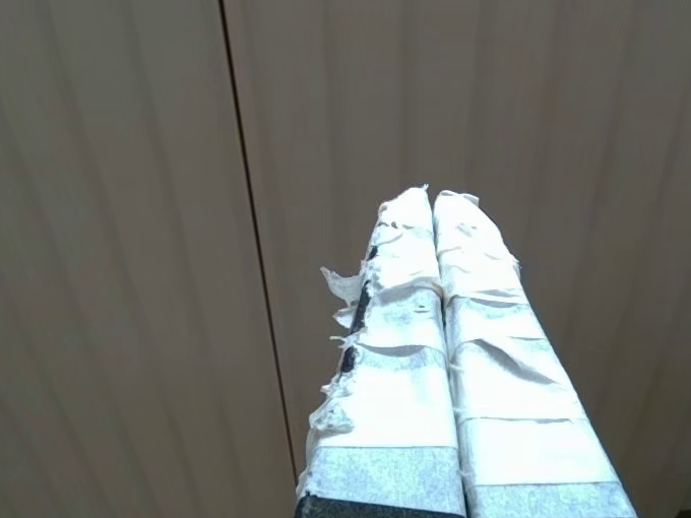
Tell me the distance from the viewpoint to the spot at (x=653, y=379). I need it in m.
0.588 m

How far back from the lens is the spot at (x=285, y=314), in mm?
520 mm

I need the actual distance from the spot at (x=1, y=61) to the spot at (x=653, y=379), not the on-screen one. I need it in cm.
56.4 cm

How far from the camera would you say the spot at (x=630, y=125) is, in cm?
42.7 cm

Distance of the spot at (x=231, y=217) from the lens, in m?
0.461 m

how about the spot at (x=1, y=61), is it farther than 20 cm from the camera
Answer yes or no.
yes

